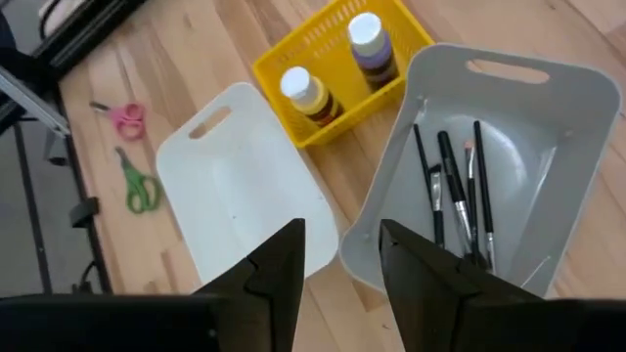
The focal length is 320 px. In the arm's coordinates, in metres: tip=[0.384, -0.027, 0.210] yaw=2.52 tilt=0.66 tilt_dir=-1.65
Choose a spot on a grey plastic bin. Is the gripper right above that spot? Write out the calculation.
Grey plastic bin: pixel (587, 147)
Going straight down, the gripper lands at: (407, 237)
Error right in the image ≈ 0.131 m
Error up in the image ≈ 0.062 m
Image right, in the arm's axes = (cos(yaw), sin(yaw)) = (cos(2.52), sin(2.52)) = (-0.813, 0.582)
Image up, in the arm's axes = (-sin(yaw), cos(yaw)) = (-0.582, -0.813)
Move = error right × image right + error up × image up = 0.131 × (-0.813, 0.582) + 0.062 × (-0.582, -0.813) = (-0.143, 0.026) m
Target = tip + move = (0.384, -0.027) + (-0.143, 0.026) = (0.241, -0.001) m
Length of the move = √((-0.143)² + 0.026²) = 0.145 m
Lined up (within 0.02 m)? 0.145 ≥ 0.02, so no
